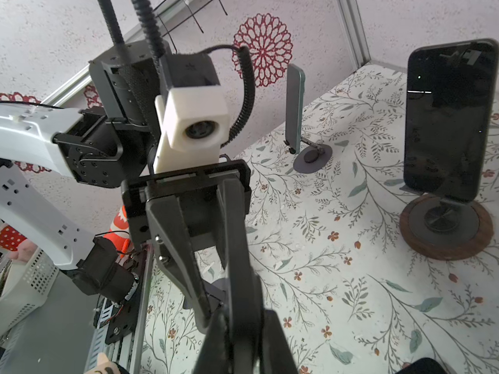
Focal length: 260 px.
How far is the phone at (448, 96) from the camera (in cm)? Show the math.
Real size: about 14.5 cm
Endpoints: (434, 194), (456, 43)
Size in pixels = sqrt((456 - 434)^2 + (194 - 43)^2) = 153 px
Depth = focal length * real size / size in pixels = 260 * 14.5 / 153 = 24.6 cm
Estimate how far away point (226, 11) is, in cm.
64.0
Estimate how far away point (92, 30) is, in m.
0.606
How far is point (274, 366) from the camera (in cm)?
6.7
